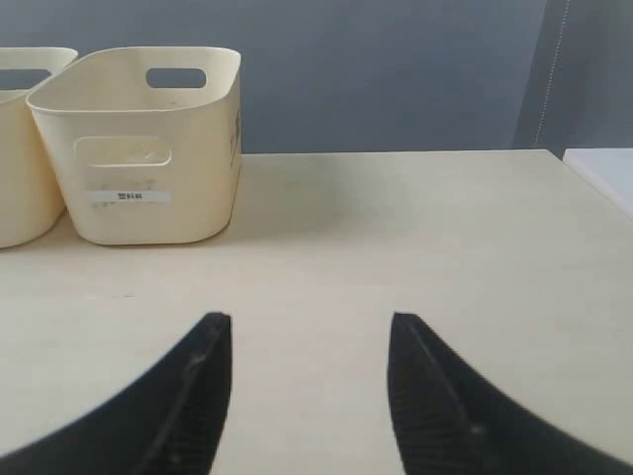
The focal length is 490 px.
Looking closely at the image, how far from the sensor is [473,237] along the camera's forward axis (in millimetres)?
499

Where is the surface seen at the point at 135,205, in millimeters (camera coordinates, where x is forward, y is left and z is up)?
(444, 162, 10)

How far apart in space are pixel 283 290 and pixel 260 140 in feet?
1.95

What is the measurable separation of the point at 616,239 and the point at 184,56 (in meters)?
0.53

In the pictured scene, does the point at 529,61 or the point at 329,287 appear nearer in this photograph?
the point at 329,287

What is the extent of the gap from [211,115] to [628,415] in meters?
0.38

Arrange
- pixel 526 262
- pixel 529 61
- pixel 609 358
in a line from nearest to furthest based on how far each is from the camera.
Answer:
pixel 609 358 < pixel 526 262 < pixel 529 61

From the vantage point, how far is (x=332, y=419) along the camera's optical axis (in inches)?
12.42

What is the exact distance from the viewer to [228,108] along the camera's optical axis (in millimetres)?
455

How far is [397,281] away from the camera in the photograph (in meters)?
0.44

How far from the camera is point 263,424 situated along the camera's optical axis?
31.2 centimetres

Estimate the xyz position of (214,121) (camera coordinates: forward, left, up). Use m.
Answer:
(0.432, 0.089, 0.084)

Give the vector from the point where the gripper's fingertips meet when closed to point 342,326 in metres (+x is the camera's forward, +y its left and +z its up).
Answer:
(0.268, -0.022, -0.055)

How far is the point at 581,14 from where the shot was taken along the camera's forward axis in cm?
82.4

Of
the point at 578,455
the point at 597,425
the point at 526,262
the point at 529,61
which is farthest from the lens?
the point at 529,61

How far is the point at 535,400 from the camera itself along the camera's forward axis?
329 millimetres

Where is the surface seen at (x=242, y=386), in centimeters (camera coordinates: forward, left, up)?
(33.7, 5.0, -11.7)

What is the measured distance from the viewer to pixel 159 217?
453mm

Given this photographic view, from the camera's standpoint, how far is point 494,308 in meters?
0.41

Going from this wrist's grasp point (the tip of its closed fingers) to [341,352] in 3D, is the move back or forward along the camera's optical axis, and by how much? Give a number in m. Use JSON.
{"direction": "forward", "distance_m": 0.243}

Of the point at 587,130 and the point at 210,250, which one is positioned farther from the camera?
the point at 587,130

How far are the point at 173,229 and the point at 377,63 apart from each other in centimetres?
58.6

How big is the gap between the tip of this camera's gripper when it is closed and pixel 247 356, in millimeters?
255

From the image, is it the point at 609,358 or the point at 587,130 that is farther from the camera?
the point at 587,130

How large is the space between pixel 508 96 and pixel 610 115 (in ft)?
0.62

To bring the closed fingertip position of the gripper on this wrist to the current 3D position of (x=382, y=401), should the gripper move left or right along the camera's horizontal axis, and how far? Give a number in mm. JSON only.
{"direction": "right", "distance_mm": 45}

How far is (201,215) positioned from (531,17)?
0.74 m
